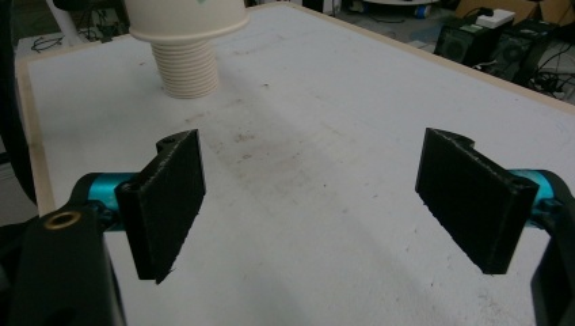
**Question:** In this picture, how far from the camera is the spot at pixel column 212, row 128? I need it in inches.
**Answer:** 12.9in

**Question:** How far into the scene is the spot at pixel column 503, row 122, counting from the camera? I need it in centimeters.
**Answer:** 32.8cm

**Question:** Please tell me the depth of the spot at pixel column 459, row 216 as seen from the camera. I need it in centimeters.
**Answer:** 8.9cm

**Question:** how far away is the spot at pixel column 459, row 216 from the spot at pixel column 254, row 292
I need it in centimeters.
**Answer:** 14.5cm

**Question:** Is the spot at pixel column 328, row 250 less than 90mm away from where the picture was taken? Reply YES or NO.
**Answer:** NO

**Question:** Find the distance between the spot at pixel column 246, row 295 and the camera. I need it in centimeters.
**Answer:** 19.2cm

